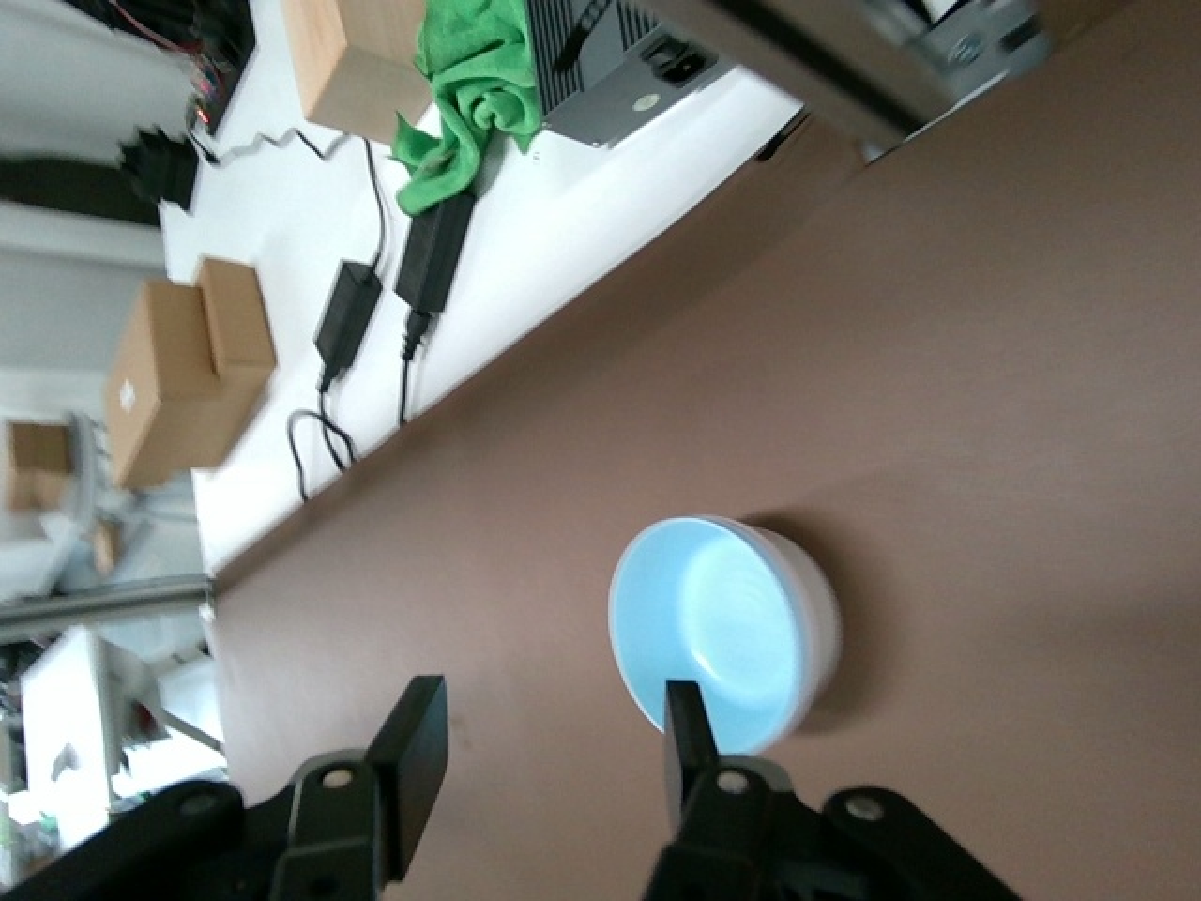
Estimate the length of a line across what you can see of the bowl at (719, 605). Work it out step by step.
True size: about 12.7 cm
Edges: (610, 590), (829, 674)
Size in the image = sqrt((829 - 610)^2 + (674 - 590)^2) = 235 px
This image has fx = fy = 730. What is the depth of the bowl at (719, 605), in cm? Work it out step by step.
Depth = focal length * true size / size in the image = 730 * 12.7 / 235 = 39.5 cm
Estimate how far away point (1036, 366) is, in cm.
30.7
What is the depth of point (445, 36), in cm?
50.4
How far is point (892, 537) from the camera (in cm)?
35.3
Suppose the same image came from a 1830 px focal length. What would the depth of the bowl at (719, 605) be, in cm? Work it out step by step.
Depth = focal length * true size / size in the image = 1830 * 12.7 / 235 = 98.9 cm
